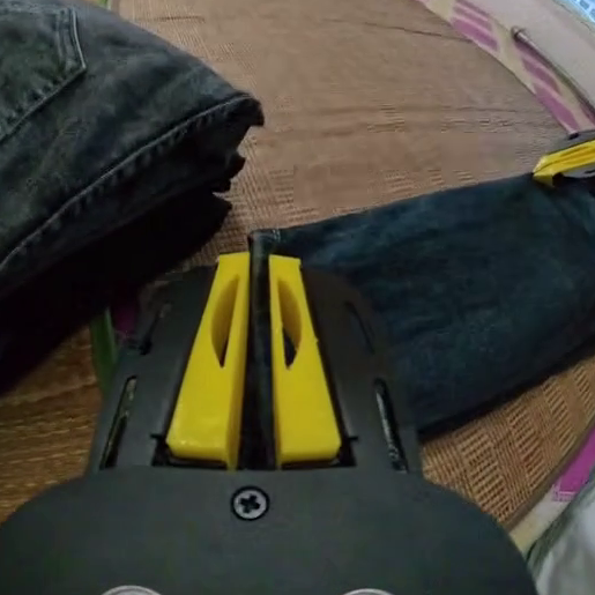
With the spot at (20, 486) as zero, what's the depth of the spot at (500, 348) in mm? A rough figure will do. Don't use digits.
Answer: One hundred forty-four millimetres.
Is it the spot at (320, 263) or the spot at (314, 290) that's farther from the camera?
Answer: The spot at (320, 263).
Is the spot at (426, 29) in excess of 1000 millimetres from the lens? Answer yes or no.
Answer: No.
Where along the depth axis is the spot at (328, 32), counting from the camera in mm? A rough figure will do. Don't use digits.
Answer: Four hundred seventy-nine millimetres.
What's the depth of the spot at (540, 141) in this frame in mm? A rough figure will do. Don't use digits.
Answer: Five hundred eight millimetres.
